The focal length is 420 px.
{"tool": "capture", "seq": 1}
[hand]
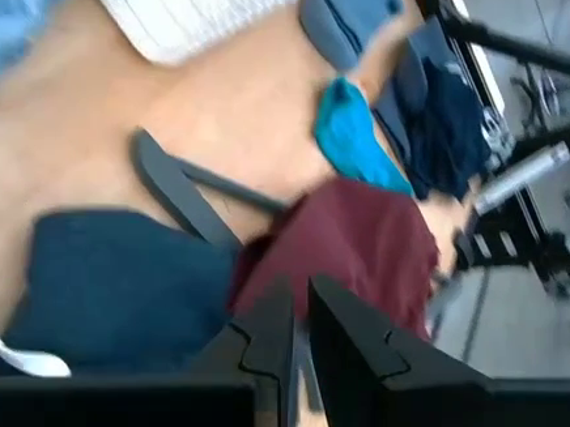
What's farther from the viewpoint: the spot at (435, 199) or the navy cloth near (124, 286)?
the spot at (435, 199)
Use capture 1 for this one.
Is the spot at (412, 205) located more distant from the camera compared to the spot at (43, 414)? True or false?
true
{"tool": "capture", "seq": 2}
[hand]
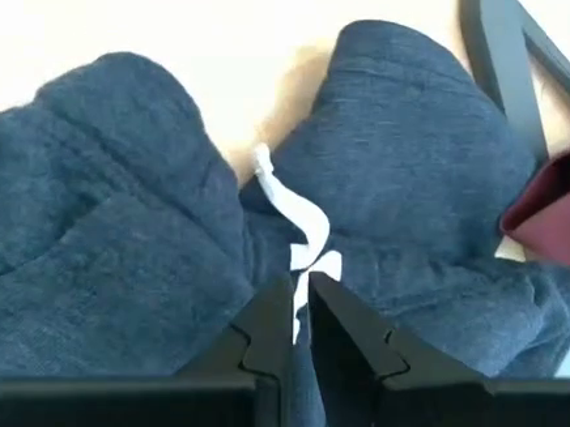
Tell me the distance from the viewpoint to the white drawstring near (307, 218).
150 mm
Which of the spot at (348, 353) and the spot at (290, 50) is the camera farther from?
the spot at (290, 50)
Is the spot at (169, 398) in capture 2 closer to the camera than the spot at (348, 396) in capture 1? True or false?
true
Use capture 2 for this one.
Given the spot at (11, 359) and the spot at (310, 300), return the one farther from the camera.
the spot at (310, 300)
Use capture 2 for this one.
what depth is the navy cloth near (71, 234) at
83 mm
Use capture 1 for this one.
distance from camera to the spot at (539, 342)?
3427 mm
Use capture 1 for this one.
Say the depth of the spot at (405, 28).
551 mm
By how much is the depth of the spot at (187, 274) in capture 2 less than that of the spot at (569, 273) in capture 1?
687 mm
